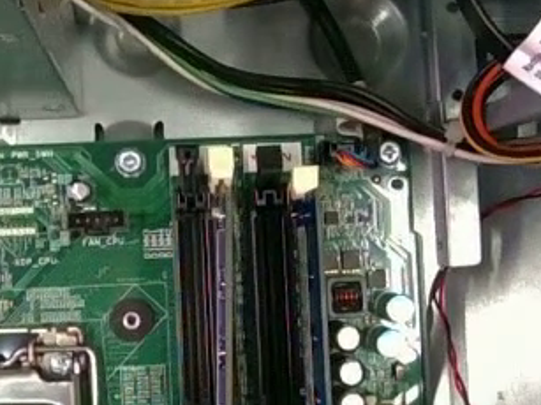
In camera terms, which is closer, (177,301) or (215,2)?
(215,2)

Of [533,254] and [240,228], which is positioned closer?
[240,228]

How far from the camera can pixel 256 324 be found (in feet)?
0.602

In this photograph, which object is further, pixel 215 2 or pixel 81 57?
pixel 81 57

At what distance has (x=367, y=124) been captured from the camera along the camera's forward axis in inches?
7.81

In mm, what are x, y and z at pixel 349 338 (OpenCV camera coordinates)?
(20, 36, 186)

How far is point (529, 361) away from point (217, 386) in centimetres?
10.4

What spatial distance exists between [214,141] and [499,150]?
0.074 metres

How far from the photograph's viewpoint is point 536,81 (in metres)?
0.145

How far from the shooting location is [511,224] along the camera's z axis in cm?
22.4

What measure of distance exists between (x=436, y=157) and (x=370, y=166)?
0.104 ft

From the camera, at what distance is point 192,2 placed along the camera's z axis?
168mm

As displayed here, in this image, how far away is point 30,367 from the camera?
179mm

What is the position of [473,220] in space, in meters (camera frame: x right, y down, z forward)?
(0.058, 0.006, 0.211)

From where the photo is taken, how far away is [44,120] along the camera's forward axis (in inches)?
7.67

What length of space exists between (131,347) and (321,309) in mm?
55

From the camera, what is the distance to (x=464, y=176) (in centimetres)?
21.1

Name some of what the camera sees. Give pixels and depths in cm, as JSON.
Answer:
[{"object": "green circuit board", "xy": [2, 205], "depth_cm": 18.5}]
